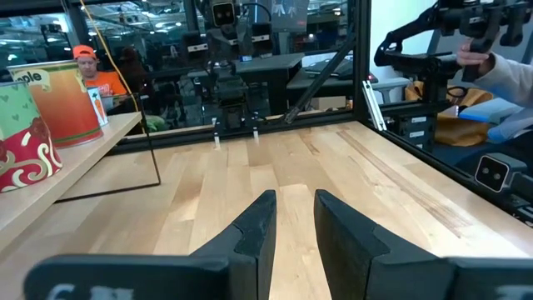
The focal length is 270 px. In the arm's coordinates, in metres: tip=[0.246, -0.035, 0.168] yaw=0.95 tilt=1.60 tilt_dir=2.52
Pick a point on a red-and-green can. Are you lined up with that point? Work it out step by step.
Red-and-green can: at (25, 150)
Going straight down, the gripper lands: below the picture
Gap right in the picture ~ -0.218 m
Gap up in the picture ~ 0.118 m
Picture right, in the arm's axes = (cos(yaw), sin(yaw)) = (cos(0.95), sin(0.95)) = (0.582, 0.813)
Picture up, in the arm's axes = (-sin(yaw), cos(yaw)) = (-0.813, 0.582)
Move = gap right * picture right + gap up * picture up = -0.218 * (0.582, 0.813) + 0.118 * (-0.813, 0.582) = (-0.223, -0.109) m
Target = tip + move = (0.246, -0.035) + (-0.223, -0.109) = (0.023, -0.144) m
Length of the move = sqrt((-0.223)**2 + (-0.109)**2) = 0.248 m
Lined up (within 0.02 m)? 0.248 >= 0.02, so no
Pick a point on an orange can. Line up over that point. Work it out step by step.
Orange can: at (73, 104)
Going straight down, the gripper lands: below the picture
Gap right in the picture ~ -0.245 m
Gap up in the picture ~ 0.226 m
Picture right, in the arm's axes = (cos(yaw), sin(yaw)) = (cos(0.95), sin(0.95)) = (0.582, 0.813)
Picture up, in the arm's axes = (-sin(yaw), cos(yaw)) = (-0.813, 0.582)
Move = gap right * picture right + gap up * picture up = -0.245 * (0.582, 0.813) + 0.226 * (-0.813, 0.582) = (-0.326, -0.068) m
Target = tip + move = (0.246, -0.035) + (-0.326, -0.068) = (-0.080, -0.103) m
Length of the move = sqrt((-0.326)**2 + (-0.068)**2) = 0.333 m
Already lined up (within 0.02 m)? 0.333 >= 0.02, so no
